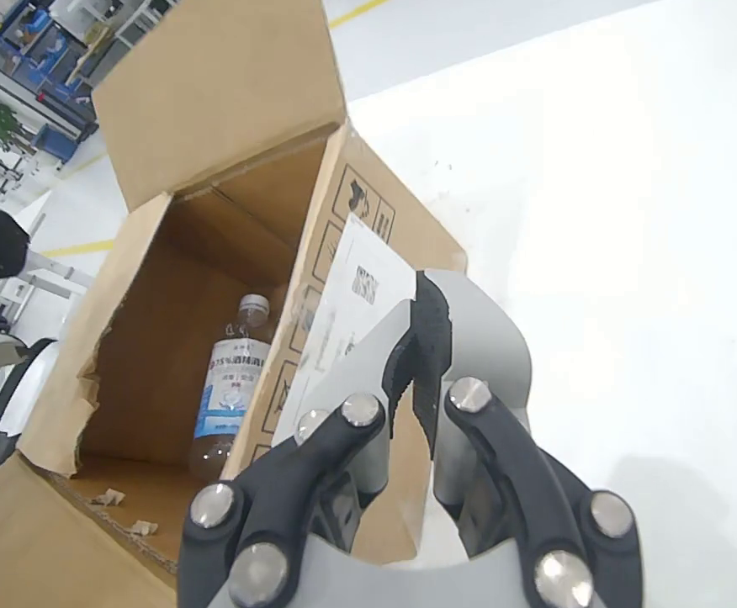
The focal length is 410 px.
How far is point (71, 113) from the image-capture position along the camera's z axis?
4813 mm

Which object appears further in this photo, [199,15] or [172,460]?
[172,460]

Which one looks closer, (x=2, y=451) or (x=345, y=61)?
(x=2, y=451)

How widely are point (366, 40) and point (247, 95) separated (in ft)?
7.192

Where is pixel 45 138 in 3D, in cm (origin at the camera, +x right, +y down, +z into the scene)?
(-386.2, -198.4, 505.1)

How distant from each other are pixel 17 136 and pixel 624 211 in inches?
264.84

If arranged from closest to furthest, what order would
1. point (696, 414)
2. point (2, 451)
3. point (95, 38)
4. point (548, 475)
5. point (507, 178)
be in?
point (548, 475) < point (696, 414) < point (507, 178) < point (2, 451) < point (95, 38)

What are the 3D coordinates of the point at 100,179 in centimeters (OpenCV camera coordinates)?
(-264.9, -123.7, 421.0)

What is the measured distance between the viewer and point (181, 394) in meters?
0.423

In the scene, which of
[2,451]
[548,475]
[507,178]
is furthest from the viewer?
[2,451]

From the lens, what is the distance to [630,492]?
7.90 inches

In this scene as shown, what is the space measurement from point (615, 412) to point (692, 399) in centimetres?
4.3

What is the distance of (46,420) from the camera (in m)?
0.321

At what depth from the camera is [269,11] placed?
9.44 inches

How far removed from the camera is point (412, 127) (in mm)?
467

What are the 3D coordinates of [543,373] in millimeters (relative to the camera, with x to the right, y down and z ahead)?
(118, 47, 260)

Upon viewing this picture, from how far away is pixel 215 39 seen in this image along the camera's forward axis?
274 millimetres

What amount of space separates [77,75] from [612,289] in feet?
18.553

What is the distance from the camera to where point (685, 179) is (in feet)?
0.808

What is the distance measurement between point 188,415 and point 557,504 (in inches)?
16.84

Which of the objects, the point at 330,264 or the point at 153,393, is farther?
the point at 153,393

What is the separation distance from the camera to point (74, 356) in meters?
0.331

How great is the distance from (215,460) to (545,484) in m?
0.337
